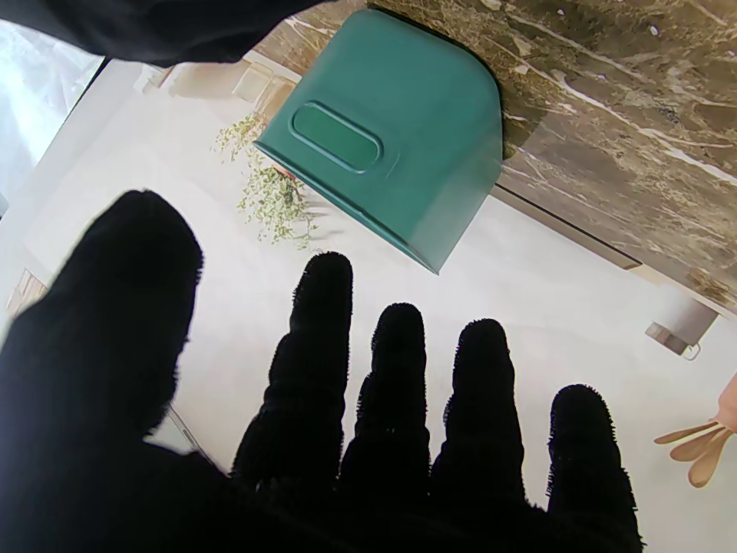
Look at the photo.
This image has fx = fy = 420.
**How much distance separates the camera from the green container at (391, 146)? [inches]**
11.9 inches

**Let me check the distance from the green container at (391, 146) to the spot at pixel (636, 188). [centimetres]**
20.3 centimetres

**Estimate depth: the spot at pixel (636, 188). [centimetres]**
34.2 centimetres

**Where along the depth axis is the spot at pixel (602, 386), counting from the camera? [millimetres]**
548 millimetres

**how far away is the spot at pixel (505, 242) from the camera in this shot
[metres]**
0.628 metres

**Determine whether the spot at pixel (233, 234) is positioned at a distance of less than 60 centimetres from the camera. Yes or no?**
no

